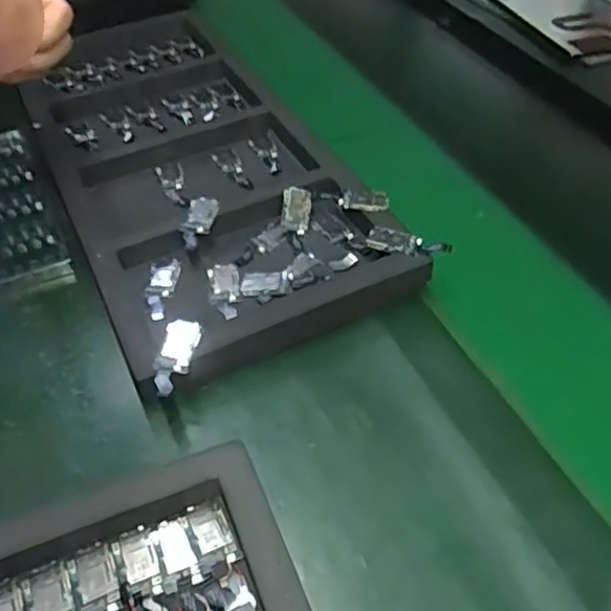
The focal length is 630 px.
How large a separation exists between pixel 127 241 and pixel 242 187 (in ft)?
0.397

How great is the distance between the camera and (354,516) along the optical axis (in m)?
0.351

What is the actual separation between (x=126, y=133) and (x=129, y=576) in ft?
1.420

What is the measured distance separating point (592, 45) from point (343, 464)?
0.727 m

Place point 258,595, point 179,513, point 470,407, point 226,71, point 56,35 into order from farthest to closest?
1. point 226,71
2. point 56,35
3. point 470,407
4. point 179,513
5. point 258,595

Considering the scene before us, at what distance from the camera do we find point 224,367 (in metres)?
0.418

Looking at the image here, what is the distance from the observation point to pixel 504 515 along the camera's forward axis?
0.348 meters

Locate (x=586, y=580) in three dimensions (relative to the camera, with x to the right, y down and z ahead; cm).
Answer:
(14.4, 14.1, 32.3)

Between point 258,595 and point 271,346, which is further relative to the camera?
point 271,346

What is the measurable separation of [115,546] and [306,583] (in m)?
0.105

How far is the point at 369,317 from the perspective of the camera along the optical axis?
1.488ft

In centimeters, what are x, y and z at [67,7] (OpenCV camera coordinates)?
(-16.6, -20.7, 44.3)

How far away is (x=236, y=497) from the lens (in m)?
0.346

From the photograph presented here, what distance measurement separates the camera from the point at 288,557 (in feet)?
1.086

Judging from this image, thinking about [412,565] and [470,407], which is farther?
[470,407]

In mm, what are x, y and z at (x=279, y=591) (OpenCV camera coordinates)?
(-13, 144, 319)

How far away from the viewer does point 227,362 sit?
16.40 inches

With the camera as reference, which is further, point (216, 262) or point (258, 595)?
point (216, 262)

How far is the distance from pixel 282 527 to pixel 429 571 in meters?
0.080

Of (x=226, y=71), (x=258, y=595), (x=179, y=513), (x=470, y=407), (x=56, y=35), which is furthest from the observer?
(x=226, y=71)

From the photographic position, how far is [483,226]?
1.805 ft

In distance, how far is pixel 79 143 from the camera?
606 mm
